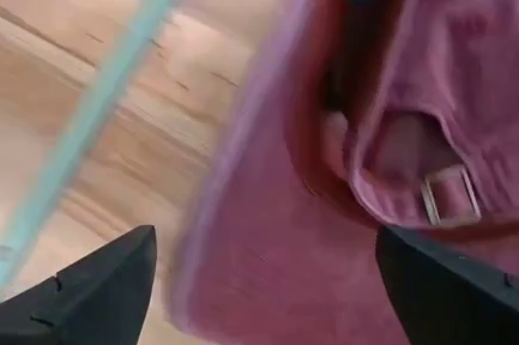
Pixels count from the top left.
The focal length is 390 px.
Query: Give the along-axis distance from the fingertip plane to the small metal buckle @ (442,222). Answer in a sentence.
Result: In the gripper's forward direction, the gap from the tips to the small metal buckle @ (442,222) measures 56 millimeters.
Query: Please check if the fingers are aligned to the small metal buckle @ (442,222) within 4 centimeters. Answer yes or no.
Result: no
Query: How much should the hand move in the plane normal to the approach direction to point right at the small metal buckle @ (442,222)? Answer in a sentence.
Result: The gripper should go 80 millimeters to the right and 25 millimeters down.
